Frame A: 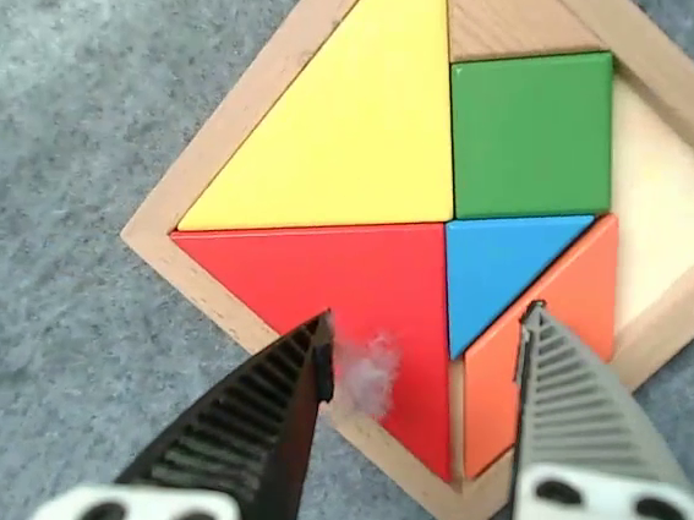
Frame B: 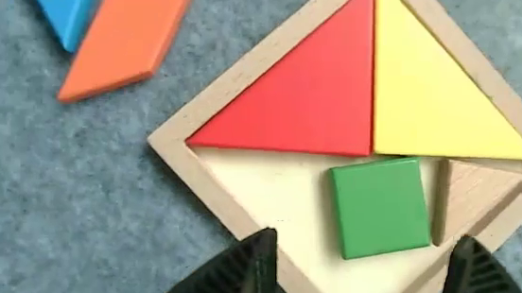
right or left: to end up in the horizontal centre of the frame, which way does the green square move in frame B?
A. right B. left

B. left

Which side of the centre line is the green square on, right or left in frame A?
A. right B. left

A. right

